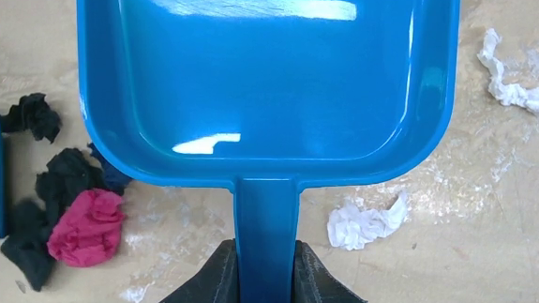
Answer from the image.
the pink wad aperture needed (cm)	5.1
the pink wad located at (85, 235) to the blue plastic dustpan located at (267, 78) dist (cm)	27.0
